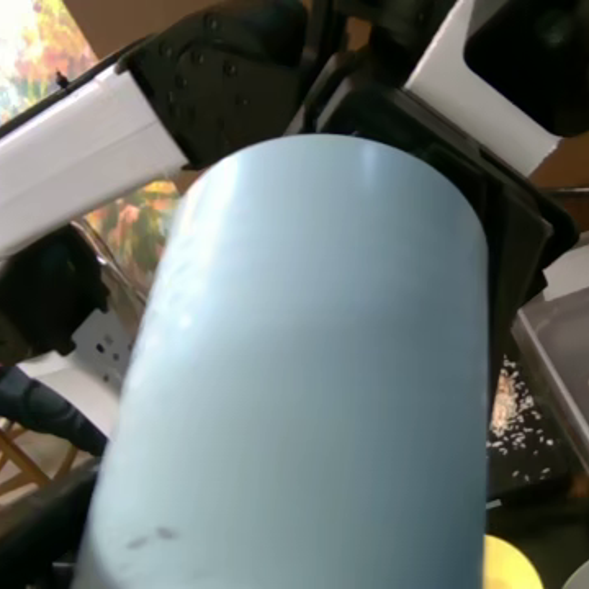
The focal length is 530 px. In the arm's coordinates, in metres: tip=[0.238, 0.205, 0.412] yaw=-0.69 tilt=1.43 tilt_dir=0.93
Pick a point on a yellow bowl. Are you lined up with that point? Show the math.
Yellow bowl: at (498, 565)
Going straight down, the gripper lands at: (349, 488)
Error right in the picture ≈ -0.012 m (as if seen from straight overhead; perspective puts the point's pixel right of the landing spot)
Error up in the picture ≈ 0.192 m (as if seen from straight overhead; perspective puts the point's pixel below the landing spot)
Picture right, in the arm's axes = (cos(yaw), sin(yaw)) = (cos(-0.69), sin(-0.69)) = (0.771, -0.637)
Picture up, in the arm's axes = (-sin(yaw), cos(yaw)) = (0.637, 0.771)
Move = error right × picture right + error up × picture up = -0.012 × (0.771, -0.637) + 0.192 × (0.637, 0.771) = (0.113, 0.156) m
Goal = tip + move = (0.238, 0.205) + (0.113, 0.156) = (0.351, 0.361) m
Length of the move = √(0.113² + 0.156²) = 0.193 m
Lined up (within 0.02 m)? 0.193 ≥ 0.02, so no
